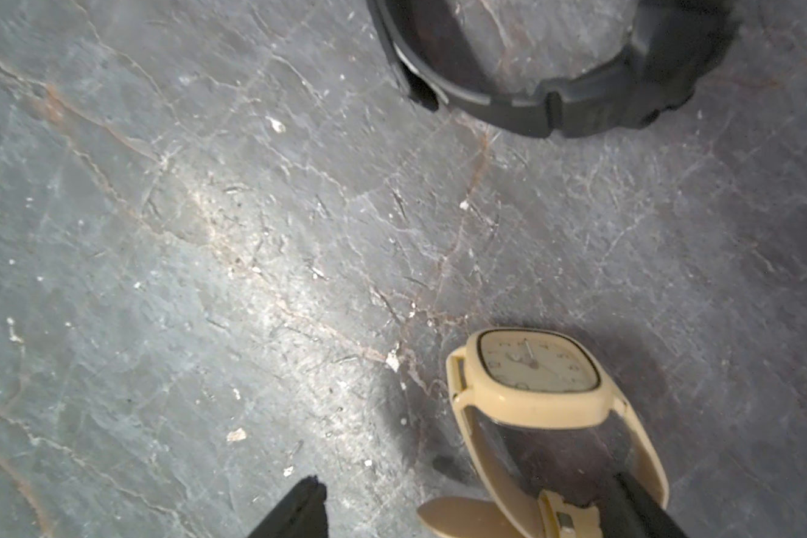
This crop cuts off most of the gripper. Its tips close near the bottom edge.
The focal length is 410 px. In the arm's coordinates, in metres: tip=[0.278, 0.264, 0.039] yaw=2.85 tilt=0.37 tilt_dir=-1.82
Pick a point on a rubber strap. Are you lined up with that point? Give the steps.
Rubber strap: at (498, 475)
Spot straight below the gripper: (465, 445)
Gap right in the picture ≈ 0.009 m
Gap up in the picture ≈ 0.001 m
Picture right, in the arm's axes = (cos(yaw), sin(yaw)) = (cos(2.85), sin(2.85)) = (-0.958, 0.287)
Picture up, in the arm's axes = (-sin(yaw), cos(yaw)) = (-0.287, -0.958)
Move = gap right · picture right + gap up · picture up = 0.009 · (-0.958, 0.287) + 0.001 · (-0.287, -0.958) = (-0.009, 0.002) m
Target = tip + move = (0.278, 0.264) + (-0.009, 0.002) = (0.269, 0.266) m
Distance to move = √((-0.009)² + 0.002²) = 0.009 m
Lined up (within 0.02 m)? 0.009 < 0.02, so yes
